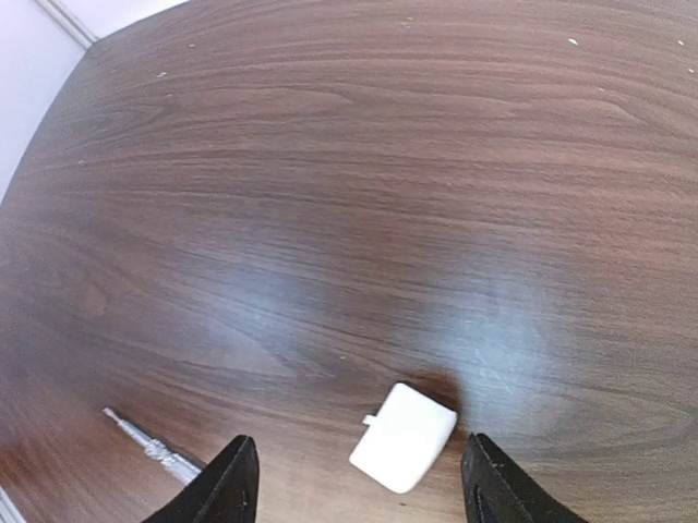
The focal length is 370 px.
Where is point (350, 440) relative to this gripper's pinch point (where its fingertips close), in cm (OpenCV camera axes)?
(-0.3, 3.9, 8.2)

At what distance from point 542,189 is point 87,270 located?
0.36 metres

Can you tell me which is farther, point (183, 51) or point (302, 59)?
point (183, 51)

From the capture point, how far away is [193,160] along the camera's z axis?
0.904 ft

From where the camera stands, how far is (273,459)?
0.18m

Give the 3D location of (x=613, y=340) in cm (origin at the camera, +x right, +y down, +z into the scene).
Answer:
(13.2, 4.1, 15.3)

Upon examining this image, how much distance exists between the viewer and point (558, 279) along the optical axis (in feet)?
0.56

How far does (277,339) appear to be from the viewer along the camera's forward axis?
8.04 inches

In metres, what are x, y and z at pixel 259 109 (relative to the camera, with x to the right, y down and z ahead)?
(-0.076, -0.120, 0.273)

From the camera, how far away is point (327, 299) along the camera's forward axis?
0.669ft

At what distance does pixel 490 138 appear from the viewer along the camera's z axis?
21.0 centimetres

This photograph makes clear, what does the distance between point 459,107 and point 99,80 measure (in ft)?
1.70

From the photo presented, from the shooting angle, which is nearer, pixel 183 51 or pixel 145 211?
pixel 145 211

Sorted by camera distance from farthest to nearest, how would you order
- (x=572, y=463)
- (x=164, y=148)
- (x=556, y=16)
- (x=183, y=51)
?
(x=183, y=51) > (x=164, y=148) > (x=556, y=16) > (x=572, y=463)

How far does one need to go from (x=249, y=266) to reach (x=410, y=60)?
0.622ft

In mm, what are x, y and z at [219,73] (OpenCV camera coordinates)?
(-130, -180, 311)

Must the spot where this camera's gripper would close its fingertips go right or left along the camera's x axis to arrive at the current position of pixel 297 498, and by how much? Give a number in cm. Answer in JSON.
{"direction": "left", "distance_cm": 3.2}

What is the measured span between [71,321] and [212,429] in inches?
7.39

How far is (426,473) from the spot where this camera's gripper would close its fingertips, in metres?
0.09

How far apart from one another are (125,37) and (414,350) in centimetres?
63.6

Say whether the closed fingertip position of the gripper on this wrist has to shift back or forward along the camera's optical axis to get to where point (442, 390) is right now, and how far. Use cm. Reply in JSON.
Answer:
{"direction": "forward", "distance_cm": 7.9}

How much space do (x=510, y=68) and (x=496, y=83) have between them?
0.068 feet

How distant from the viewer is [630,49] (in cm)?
20.3

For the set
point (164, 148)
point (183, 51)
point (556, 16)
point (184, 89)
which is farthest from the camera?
point (183, 51)

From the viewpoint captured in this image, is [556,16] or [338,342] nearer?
[338,342]

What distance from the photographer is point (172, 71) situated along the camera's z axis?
1.128 feet

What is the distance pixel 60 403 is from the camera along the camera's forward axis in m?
0.24
